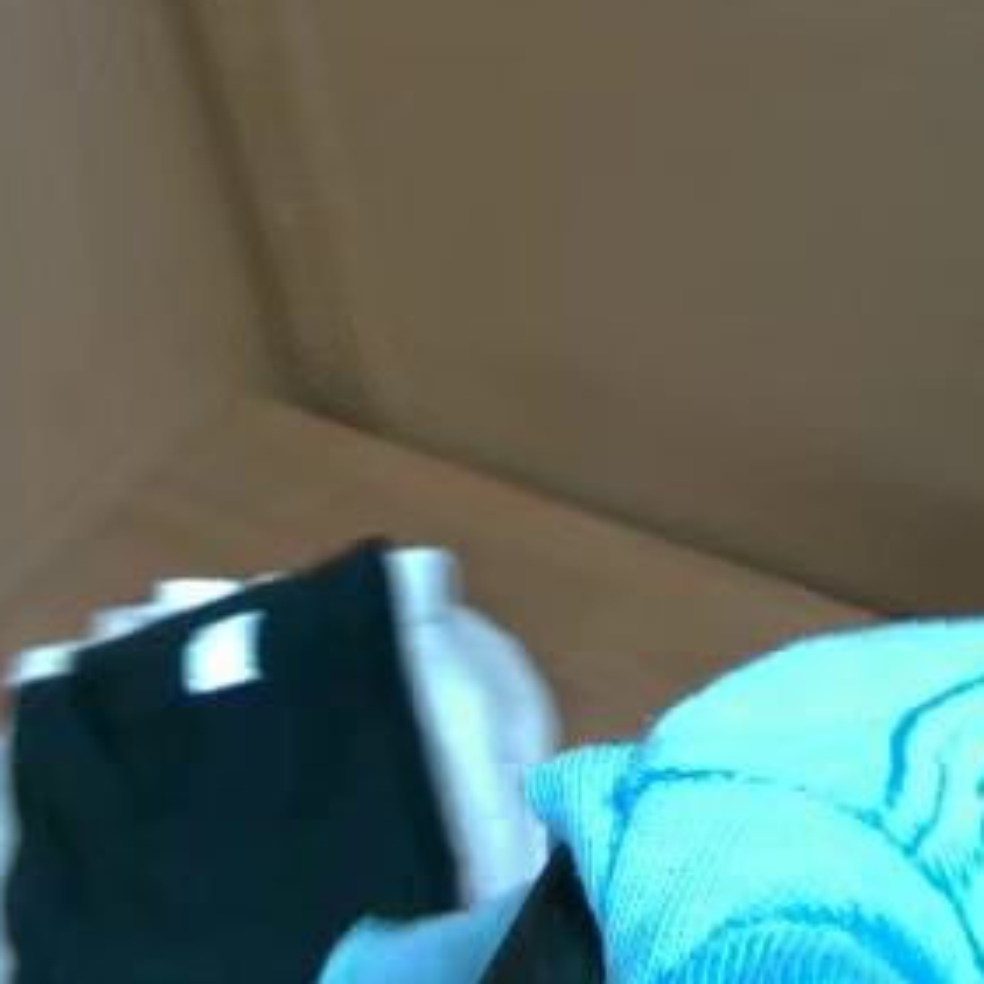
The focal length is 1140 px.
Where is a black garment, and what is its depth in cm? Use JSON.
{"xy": [229, 817], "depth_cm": 48.9}
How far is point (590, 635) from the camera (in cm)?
70.0
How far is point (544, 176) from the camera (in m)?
0.60
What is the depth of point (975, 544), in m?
0.64
